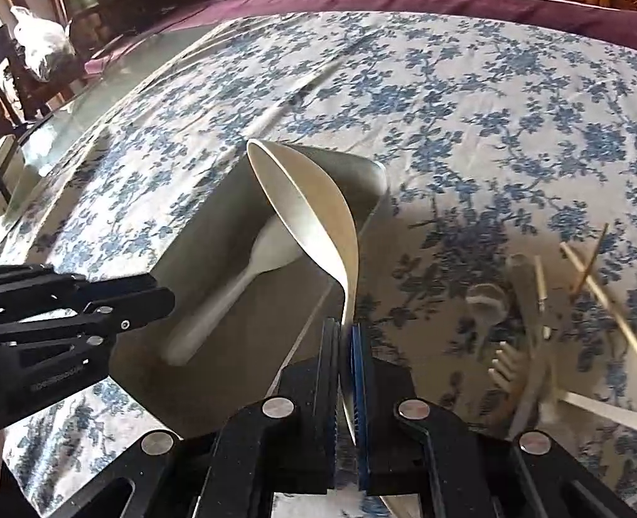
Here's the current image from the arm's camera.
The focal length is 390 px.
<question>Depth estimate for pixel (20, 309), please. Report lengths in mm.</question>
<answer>The camera is 165 millimetres from pixel (20, 309).</answer>
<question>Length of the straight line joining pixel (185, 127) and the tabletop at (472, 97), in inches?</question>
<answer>About 13.7 inches apart.</answer>
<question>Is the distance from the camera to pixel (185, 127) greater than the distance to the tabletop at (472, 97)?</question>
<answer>yes</answer>
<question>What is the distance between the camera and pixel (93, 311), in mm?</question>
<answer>166 millimetres, roughly.</answer>
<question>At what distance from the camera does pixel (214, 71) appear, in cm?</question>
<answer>It's roughly 54.7 centimetres from the lens.</answer>
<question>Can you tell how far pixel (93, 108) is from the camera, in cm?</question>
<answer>The camera is 62.7 centimetres from pixel (93, 108).</answer>
